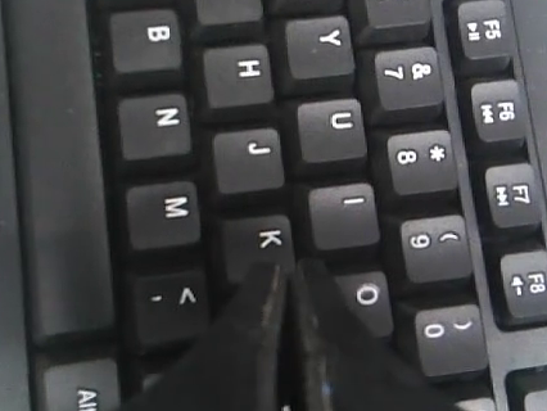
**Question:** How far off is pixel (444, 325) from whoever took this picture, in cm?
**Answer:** 13.5 cm from the camera.

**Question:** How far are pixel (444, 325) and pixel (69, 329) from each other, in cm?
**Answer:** I get 7.7 cm.

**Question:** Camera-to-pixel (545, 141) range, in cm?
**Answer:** 14.3 cm.

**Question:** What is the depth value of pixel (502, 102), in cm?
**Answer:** Roughly 14.0 cm.

